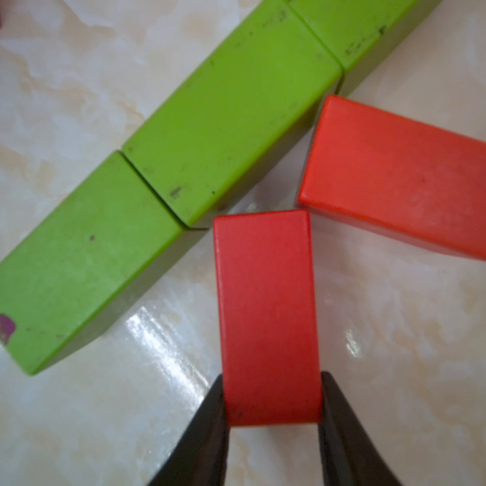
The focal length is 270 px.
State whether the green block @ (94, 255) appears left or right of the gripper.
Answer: Left
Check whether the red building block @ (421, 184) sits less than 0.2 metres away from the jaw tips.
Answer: Yes
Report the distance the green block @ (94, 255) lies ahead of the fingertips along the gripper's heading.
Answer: 0.5 centimetres
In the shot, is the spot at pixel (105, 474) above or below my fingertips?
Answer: Below
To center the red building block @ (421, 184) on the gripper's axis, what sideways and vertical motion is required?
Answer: 4.2 centimetres to the right, 6.5 centimetres up
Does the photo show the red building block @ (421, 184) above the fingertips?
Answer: Yes
